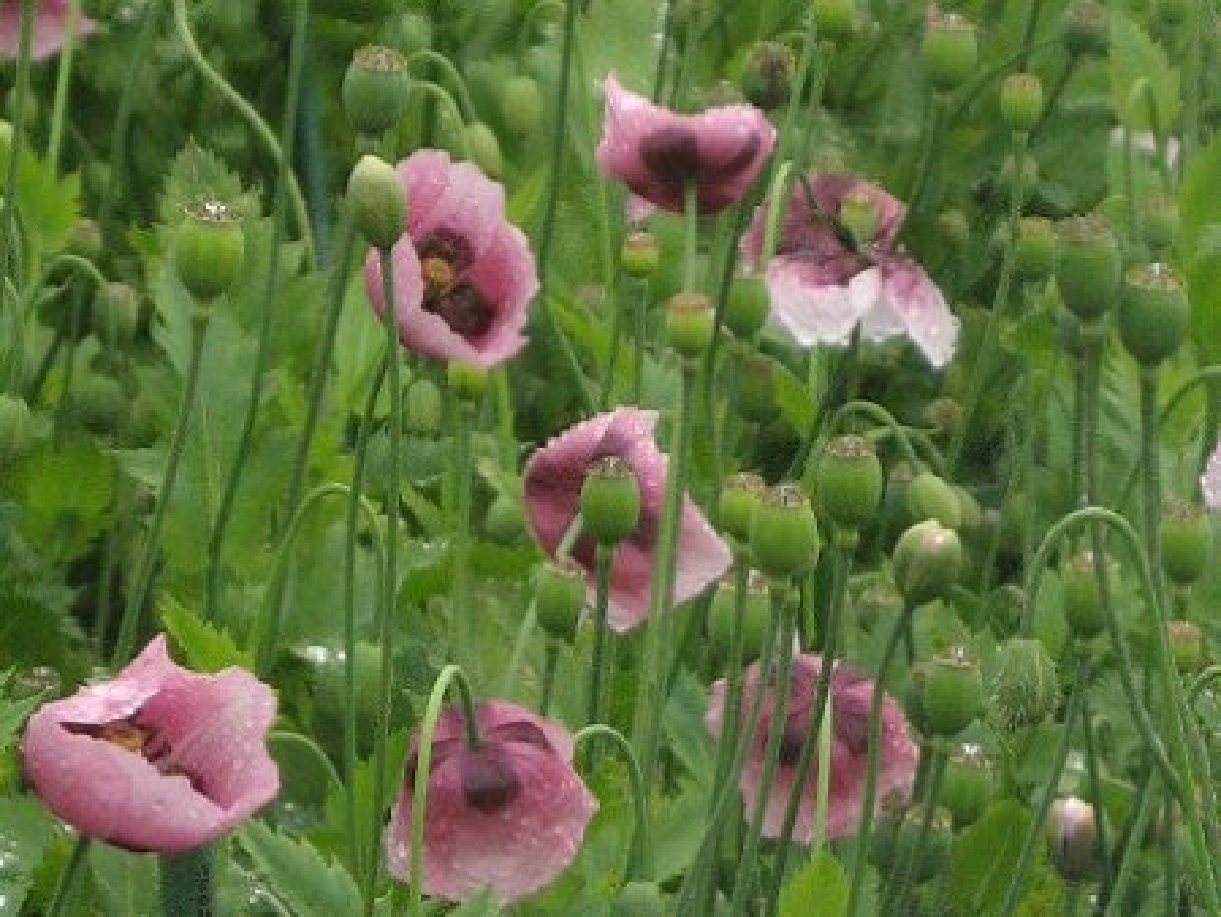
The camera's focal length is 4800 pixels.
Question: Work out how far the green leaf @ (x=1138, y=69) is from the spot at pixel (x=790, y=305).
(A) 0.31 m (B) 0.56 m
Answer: B

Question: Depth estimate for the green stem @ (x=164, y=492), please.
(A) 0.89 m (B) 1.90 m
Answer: B

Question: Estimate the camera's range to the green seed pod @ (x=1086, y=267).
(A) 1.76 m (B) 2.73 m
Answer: A

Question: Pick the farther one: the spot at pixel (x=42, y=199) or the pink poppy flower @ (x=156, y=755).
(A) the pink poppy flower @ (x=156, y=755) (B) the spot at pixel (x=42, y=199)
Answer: B

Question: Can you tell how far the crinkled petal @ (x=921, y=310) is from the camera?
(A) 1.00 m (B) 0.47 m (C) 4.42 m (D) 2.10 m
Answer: D

